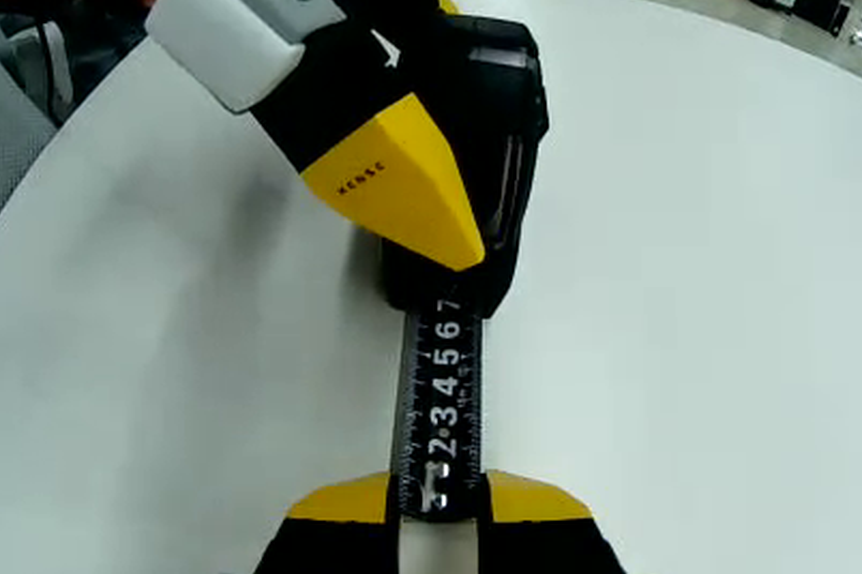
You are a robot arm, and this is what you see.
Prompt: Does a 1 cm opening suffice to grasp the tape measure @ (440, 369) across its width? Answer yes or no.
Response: No.

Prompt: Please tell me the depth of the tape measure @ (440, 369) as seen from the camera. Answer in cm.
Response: About 13.5 cm.

